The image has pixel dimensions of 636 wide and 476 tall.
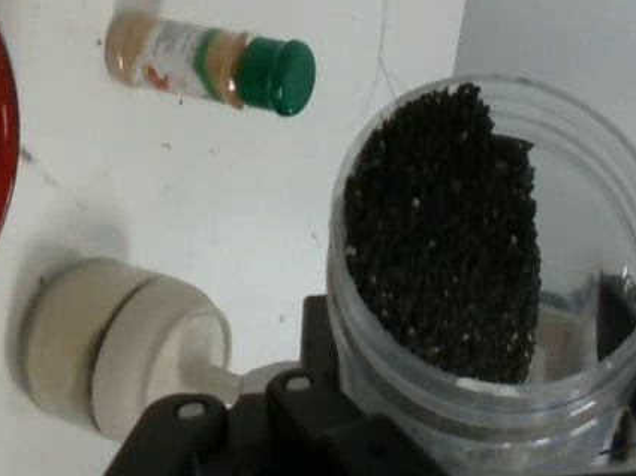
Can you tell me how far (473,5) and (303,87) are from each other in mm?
677

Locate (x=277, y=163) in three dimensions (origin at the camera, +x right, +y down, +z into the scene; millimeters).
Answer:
(-28, -52, 632)

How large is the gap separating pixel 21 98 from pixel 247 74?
0.102m

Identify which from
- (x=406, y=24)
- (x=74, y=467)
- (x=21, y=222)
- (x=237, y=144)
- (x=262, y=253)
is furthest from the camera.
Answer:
(x=406, y=24)

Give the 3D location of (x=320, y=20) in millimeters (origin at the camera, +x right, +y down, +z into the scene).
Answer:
(2, -155, 639)

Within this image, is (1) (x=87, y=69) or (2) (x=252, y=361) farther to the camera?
(2) (x=252, y=361)

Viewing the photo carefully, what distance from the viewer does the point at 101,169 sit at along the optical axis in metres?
0.469

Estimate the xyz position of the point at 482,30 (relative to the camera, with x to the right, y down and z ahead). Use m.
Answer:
(0.192, -0.242, 1.053)

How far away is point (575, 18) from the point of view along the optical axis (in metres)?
0.996

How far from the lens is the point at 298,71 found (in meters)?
0.417

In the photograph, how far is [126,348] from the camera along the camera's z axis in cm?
40.9

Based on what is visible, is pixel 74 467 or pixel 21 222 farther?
pixel 74 467

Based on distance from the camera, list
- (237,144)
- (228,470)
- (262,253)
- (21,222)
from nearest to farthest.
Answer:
(228,470) < (21,222) < (237,144) < (262,253)

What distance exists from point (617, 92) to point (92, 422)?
30.66 inches

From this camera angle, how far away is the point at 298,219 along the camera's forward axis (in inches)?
26.78

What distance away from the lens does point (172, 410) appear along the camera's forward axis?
0.461ft

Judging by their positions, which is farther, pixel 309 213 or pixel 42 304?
pixel 309 213

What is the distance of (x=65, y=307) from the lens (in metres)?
0.430

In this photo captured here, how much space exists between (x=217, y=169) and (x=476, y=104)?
395 millimetres

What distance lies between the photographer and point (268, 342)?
68.5cm

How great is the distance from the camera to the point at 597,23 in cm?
98.8

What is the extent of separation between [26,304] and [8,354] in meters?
0.025

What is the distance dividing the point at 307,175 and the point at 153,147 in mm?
194
